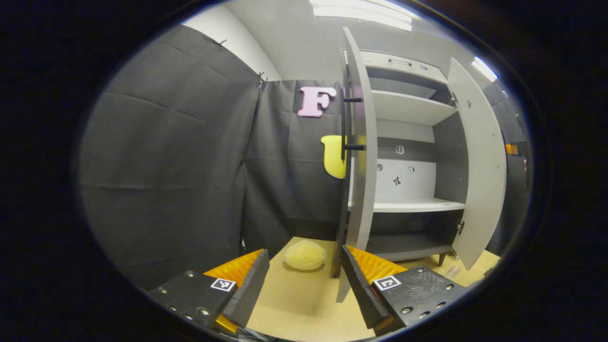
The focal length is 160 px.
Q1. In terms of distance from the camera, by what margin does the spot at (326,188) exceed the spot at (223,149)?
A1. Something like 14 cm.

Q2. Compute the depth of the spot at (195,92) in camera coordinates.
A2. 58 cm from the camera.

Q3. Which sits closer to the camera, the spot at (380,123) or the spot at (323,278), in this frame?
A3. That would be the spot at (323,278).

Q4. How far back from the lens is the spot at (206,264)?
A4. Maybe 61 cm.

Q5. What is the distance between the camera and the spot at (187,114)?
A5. Maybe 57 cm.

